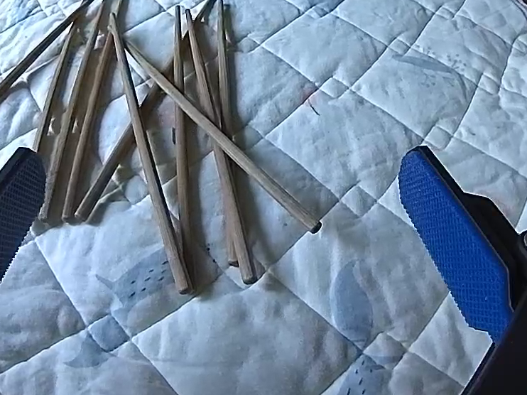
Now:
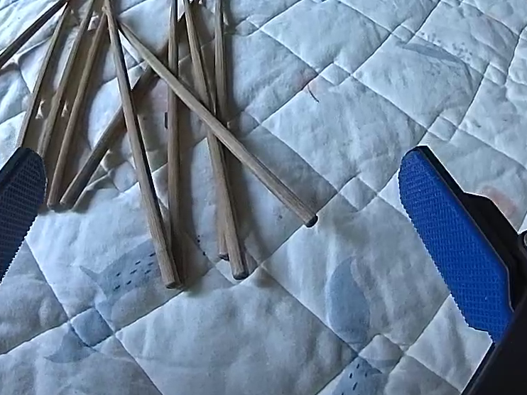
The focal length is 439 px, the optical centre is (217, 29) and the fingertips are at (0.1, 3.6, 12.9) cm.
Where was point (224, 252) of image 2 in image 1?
[233, 259]
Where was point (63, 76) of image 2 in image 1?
[72, 94]
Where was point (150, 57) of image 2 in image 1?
[156, 75]
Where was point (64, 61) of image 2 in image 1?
[72, 79]
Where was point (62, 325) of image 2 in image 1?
[80, 332]
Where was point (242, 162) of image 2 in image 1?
[247, 173]
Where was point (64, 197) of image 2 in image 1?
[79, 211]
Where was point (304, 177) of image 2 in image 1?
[307, 186]
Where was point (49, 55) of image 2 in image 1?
[57, 73]
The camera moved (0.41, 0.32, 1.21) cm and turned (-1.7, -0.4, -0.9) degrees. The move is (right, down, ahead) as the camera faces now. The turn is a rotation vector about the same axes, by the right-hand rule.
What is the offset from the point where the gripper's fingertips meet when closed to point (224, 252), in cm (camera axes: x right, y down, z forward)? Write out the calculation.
Match in image 1: (233, 259)
Lens distortion: too large to triangulate
Depth ≈ 18.6 cm
Right of the camera ≈ 0.3 cm
Down from the camera ≈ 10.4 cm
Offset = (right, down, depth) − fingertips = (0.3, 10.4, 18.6) − (0.1, 3.6, 12.9) = (0.2, 6.8, 5.7) cm
Between the fingers? no
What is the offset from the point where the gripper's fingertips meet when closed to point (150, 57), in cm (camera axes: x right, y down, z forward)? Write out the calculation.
Match in image 1: (156, 75)
Lens distortion: small
Corrected for the turn = (156, 75) rotated by (1.7, 0.4, 0.9) degrees = (159, 61)
Disparity in x = 159 − 150 = 9 px, too small to triangulate
Depth ≈ 28.4 cm
Right of the camera = (x − centre x) × depth ÷ focal length = (150 − 217) × 28.4 ÷ 439 = -4.3 cm
Down from the camera = (y − centre y) × depth ÷ focal length = (57 − 29) × 28.4 ÷ 439 = 1.8 cm
Offset = (right, down, depth) − fingertips = (-4.3, 1.8, 28.4) − (0.1, 3.6, 12.9) = (-4.4, -1.8, 15.5) cm
Between the fingers? no
